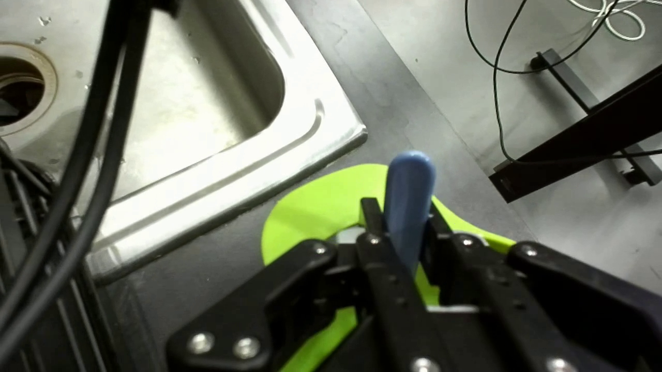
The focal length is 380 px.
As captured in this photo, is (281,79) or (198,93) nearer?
(281,79)

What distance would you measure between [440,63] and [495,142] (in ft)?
1.182

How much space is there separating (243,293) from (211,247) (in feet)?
0.524

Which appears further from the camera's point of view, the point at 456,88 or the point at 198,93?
the point at 456,88

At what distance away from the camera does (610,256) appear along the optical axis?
1294mm

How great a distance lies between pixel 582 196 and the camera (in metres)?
1.353

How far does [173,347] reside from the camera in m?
0.079

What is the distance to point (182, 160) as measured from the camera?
391 millimetres

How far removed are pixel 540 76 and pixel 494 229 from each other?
147.0 centimetres

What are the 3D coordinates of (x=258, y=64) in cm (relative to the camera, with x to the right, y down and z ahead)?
(-6.4, -10.7, 33.3)

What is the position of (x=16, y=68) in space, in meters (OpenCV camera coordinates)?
(-0.355, -0.132, 0.428)

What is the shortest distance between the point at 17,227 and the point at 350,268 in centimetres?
11.1

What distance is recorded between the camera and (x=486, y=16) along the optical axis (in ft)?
5.060

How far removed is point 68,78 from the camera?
408mm

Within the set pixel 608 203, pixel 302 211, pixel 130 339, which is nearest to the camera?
pixel 302 211

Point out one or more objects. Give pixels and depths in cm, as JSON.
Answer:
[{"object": "utensil", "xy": [409, 188], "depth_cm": 14.4}]

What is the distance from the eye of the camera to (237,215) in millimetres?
256

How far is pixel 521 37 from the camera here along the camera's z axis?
153.5 centimetres
